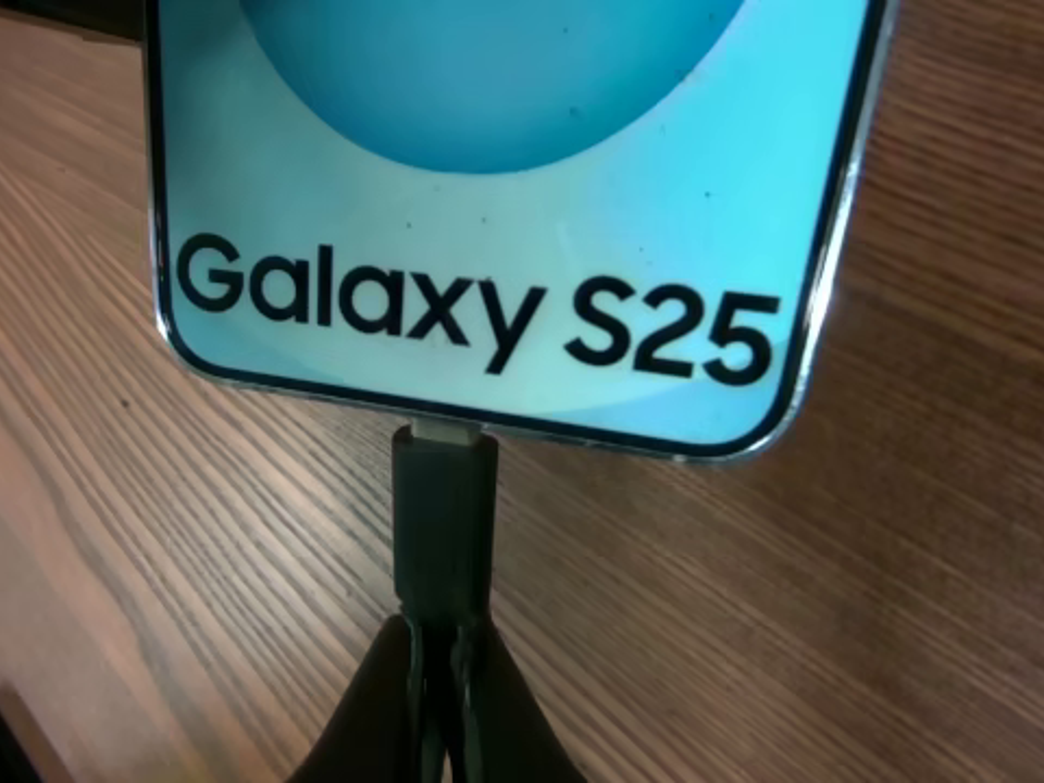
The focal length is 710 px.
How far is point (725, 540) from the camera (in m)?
0.18
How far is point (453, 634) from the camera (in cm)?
8.8
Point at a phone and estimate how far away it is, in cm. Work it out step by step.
Pixel: (503, 196)
Opposite edges: (153, 229), (844, 229)
Span in the image = 844 - 153 = 691 px
Actual span ≈ 7.2 cm
Distance from the camera = focal length * actual span / span in the image = 710 * 7.2 / 691 = 7.4 cm
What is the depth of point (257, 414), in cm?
26.0
